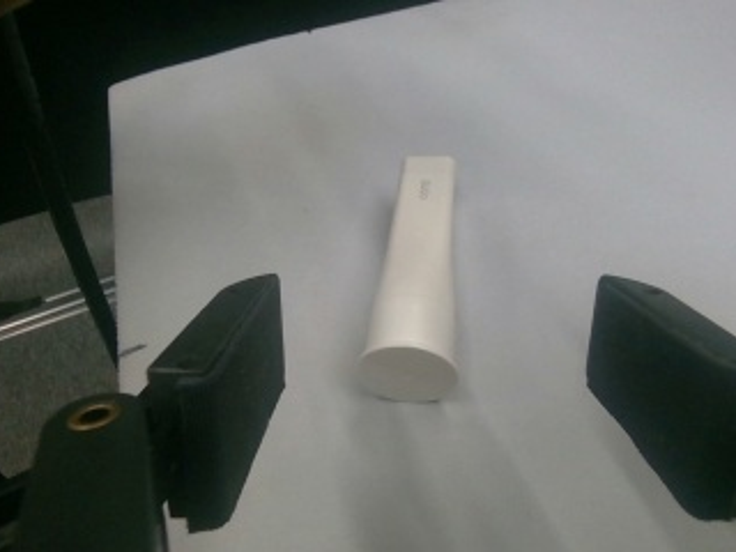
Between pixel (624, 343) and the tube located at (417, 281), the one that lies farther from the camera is the tube located at (417, 281).
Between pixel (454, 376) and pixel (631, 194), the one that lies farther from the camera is pixel (631, 194).
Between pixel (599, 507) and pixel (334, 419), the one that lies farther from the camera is pixel (334, 419).
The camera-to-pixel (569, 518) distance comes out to twelve centimetres.
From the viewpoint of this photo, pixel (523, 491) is twelve centimetres away.
